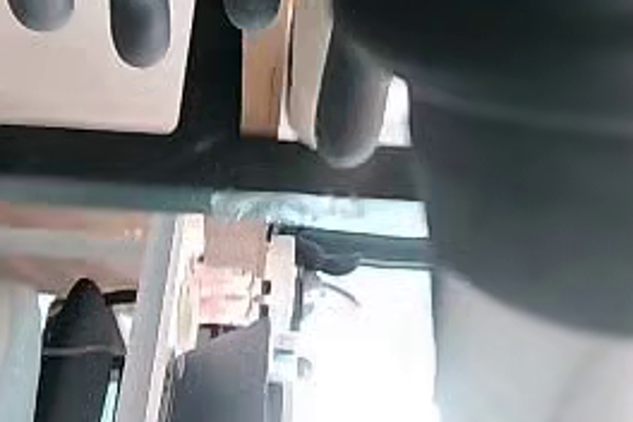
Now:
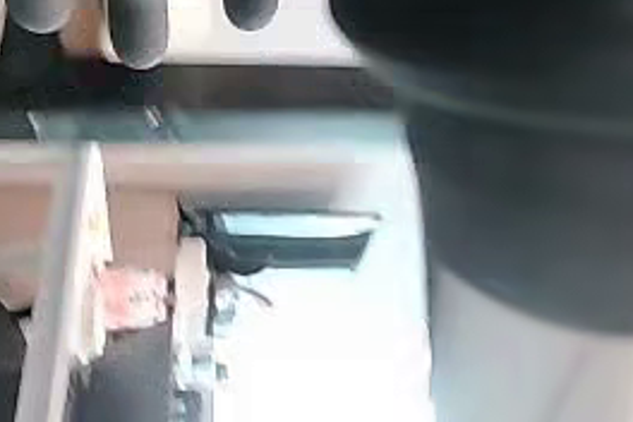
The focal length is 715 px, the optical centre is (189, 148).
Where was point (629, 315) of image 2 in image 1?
on the gripper
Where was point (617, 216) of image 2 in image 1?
on the gripper
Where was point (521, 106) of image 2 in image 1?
on the gripper
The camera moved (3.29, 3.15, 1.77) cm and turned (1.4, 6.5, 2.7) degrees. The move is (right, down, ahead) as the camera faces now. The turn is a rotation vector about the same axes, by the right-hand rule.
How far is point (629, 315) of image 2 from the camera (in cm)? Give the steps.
Same point in image 1: it moves with the camera, so can't triangulate
Estimated depth ≈ 5.7 cm
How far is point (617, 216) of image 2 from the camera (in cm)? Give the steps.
Same point in image 1: it moves with the camera, so can't triangulate
Estimated depth ≈ 5.3 cm
